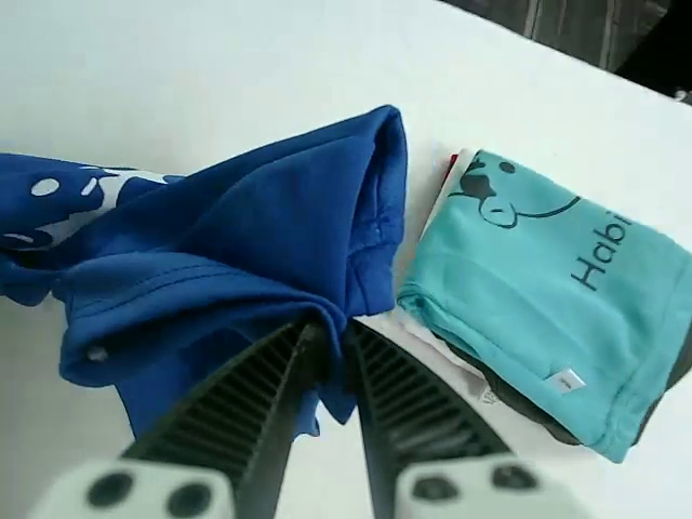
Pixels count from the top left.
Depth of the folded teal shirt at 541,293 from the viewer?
About 28.5 cm from the camera.
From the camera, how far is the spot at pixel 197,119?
I'd say 35.2 cm.
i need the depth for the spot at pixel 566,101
Maybe 41.5 cm.
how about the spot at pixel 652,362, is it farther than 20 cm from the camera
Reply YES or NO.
YES
